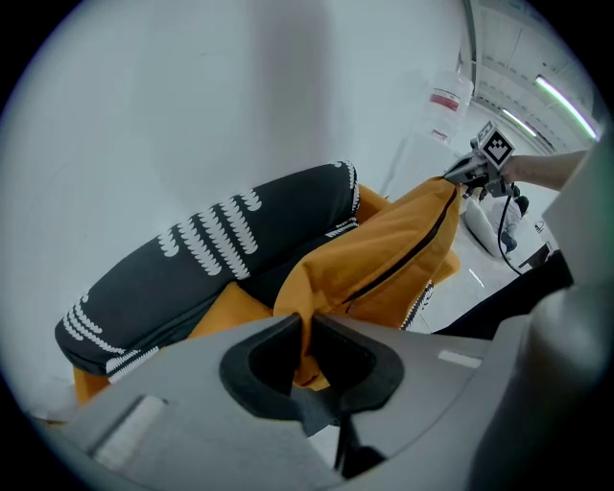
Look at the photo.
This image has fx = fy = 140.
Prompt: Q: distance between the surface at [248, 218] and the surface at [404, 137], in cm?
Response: Close to 118.1 cm.

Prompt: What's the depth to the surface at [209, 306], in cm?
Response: I'd say 42.0 cm.

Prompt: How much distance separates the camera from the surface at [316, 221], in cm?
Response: I'd estimate 58.9 cm.

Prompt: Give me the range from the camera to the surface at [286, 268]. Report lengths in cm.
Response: Its depth is about 54.1 cm.

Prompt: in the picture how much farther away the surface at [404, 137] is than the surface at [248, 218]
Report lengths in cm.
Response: The gap is 38.3 cm.

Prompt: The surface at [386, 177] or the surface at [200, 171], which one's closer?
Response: The surface at [200, 171] is closer.

